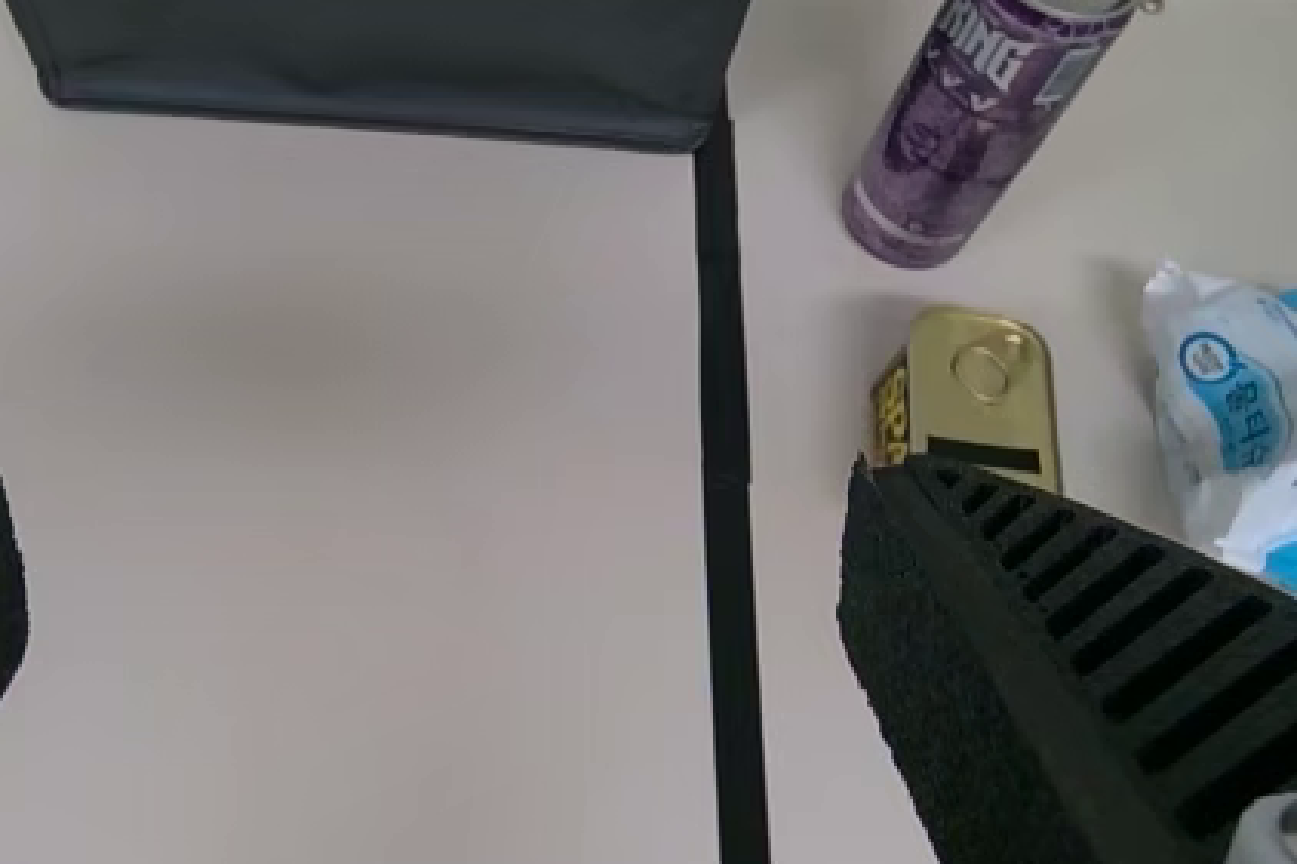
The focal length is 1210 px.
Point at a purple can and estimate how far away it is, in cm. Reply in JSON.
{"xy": [994, 81], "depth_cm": 41.6}
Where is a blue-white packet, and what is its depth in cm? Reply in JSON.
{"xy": [1286, 438], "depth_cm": 43.4}
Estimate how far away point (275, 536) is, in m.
0.449
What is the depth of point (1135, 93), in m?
0.571
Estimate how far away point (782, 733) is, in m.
0.432
